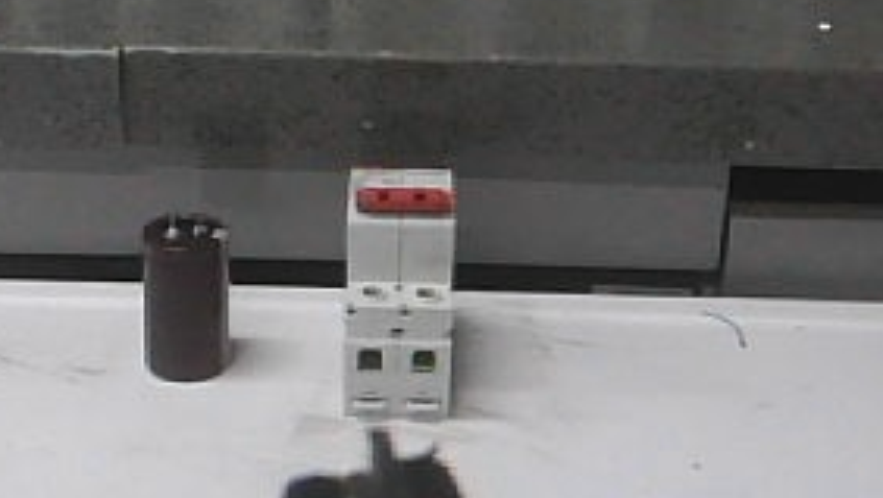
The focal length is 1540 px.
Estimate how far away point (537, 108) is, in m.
0.572
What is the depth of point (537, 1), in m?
0.635
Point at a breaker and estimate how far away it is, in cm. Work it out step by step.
Location: (396, 286)
Endpoints: (397, 415), (402, 171)
Size in pixels = √((402 - 397)² + (415 - 171)²) = 244 px
Actual size ≈ 8.0 cm
Depth = focal length · actual size / size in pixels = 1540 · 8.0 / 244 = 50.5 cm
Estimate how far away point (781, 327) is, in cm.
57.1
